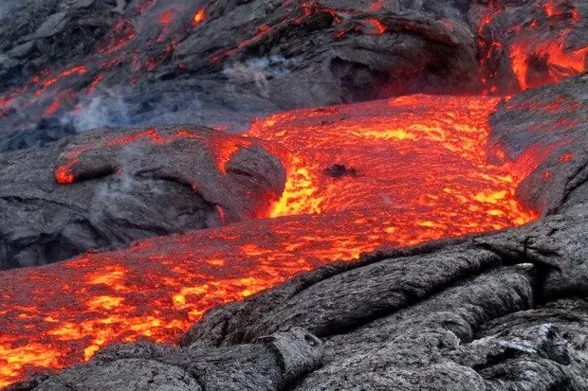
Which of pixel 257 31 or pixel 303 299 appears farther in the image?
pixel 257 31

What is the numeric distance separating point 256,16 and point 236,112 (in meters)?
9.88

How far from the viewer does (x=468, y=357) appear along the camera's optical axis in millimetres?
6261

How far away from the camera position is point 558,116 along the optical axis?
74.5ft

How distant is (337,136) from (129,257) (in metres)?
12.7

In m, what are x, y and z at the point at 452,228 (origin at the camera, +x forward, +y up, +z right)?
(17.23, -0.87, 4.21)

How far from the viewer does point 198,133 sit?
23.9 metres

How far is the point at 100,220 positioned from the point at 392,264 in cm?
1383

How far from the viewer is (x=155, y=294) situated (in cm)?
1362

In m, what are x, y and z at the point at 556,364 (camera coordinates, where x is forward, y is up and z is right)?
(6.13, -1.57, 2.43)

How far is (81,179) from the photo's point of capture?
22262mm

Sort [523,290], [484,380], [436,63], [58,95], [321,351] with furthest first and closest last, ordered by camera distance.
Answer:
1. [58,95]
2. [436,63]
3. [523,290]
4. [321,351]
5. [484,380]

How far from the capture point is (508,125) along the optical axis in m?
25.0

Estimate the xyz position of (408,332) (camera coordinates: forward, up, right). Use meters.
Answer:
(6.90, -1.45, 1.20)

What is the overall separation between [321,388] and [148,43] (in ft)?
133

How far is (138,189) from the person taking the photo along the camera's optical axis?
2135cm

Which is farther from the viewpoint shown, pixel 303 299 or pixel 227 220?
pixel 227 220

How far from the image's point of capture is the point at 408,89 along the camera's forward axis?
3456 centimetres

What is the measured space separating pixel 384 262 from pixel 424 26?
88.8 feet

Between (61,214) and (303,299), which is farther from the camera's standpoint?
(61,214)

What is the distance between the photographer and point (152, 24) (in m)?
45.2

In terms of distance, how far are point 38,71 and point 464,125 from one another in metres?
33.6

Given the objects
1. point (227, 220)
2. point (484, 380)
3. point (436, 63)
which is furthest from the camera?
point (436, 63)
